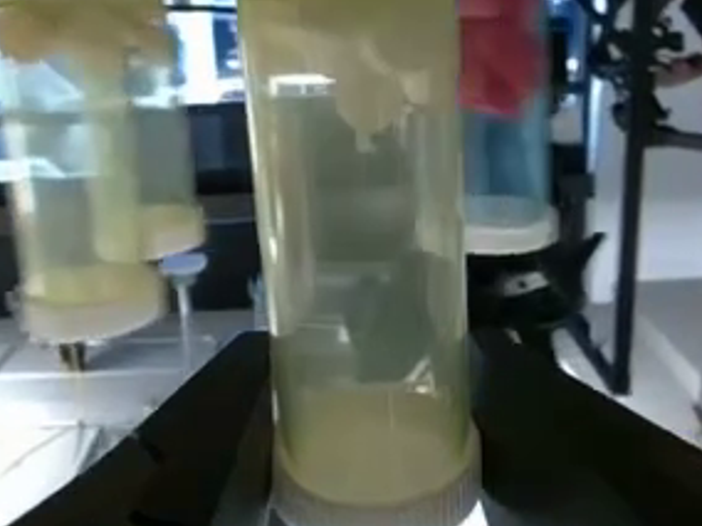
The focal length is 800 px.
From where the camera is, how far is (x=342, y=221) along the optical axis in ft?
0.287

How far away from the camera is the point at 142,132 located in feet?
0.517

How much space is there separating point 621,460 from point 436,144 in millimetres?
36

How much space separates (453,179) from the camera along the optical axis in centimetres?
8.9

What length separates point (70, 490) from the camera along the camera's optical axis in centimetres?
6.5

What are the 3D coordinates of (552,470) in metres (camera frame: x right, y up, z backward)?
(0.020, -0.021, -0.084)

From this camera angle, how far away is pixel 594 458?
7.6 cm

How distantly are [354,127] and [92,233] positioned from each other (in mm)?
85

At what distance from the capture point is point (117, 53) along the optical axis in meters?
0.149

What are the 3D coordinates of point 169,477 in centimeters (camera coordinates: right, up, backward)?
(-1.5, -1.8, -6.7)

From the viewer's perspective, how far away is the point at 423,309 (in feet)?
0.299

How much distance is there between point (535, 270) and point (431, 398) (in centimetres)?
37.8

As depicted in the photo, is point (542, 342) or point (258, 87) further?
point (542, 342)

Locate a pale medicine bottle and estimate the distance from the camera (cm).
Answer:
(354, 267), 8.9 cm

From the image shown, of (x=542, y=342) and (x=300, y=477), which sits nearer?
(x=300, y=477)

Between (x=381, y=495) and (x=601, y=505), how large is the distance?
2.7 cm

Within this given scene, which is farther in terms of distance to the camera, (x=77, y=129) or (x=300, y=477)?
(x=77, y=129)

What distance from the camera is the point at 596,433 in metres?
0.079
